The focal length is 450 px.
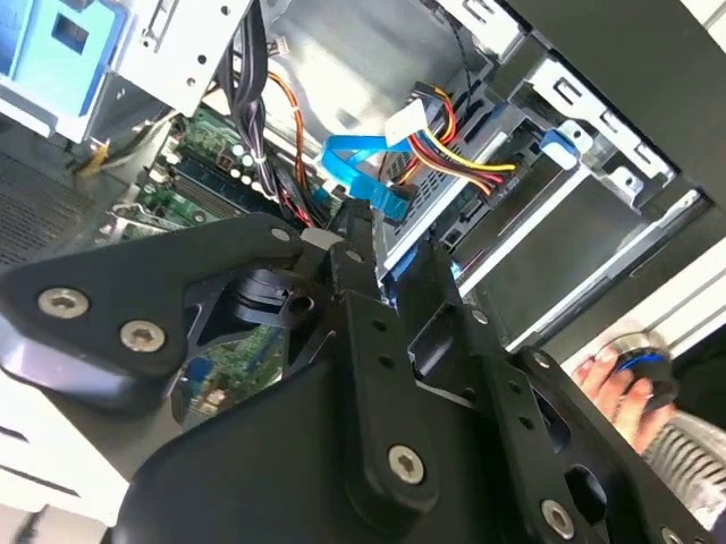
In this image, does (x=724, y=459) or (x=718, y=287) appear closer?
(x=718, y=287)

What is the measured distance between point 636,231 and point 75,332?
229mm

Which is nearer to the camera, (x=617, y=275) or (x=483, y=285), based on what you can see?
(x=617, y=275)

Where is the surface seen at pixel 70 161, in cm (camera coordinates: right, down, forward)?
(-22.2, -8.3, 34.2)

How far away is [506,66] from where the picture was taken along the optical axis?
0.17 meters

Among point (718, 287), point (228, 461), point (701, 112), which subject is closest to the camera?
point (228, 461)

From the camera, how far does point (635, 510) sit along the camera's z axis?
0.08 metres

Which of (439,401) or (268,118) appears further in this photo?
(268,118)

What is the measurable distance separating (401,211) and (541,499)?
10.9 cm

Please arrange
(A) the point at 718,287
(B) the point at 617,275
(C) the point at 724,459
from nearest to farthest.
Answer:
(B) the point at 617,275
(A) the point at 718,287
(C) the point at 724,459

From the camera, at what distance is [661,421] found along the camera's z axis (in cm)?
46.1

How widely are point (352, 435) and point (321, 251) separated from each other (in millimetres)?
59

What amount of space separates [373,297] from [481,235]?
0.13 metres

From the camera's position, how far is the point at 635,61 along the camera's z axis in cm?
16.2

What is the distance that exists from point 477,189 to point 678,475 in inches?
29.58

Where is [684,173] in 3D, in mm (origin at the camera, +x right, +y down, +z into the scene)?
(136, -40, 186)

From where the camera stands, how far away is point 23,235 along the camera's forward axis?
269mm

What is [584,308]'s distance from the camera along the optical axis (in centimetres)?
22.4

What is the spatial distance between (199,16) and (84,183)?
0.23 m

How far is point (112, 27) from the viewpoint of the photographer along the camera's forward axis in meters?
0.16

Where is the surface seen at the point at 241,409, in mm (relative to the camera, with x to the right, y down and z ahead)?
(-18, 21, 67)

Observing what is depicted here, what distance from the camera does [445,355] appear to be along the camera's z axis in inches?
4.36

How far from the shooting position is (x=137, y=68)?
174 mm
